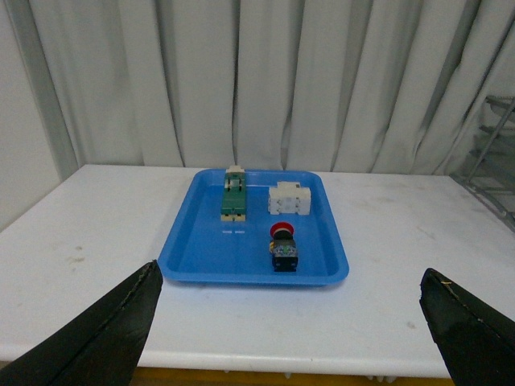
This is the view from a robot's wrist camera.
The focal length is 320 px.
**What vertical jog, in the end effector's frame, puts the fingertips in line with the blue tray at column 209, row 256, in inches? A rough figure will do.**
10 in down.

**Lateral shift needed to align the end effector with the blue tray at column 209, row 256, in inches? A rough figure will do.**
3 in to the left.

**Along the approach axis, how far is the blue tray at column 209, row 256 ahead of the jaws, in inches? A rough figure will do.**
12 in.

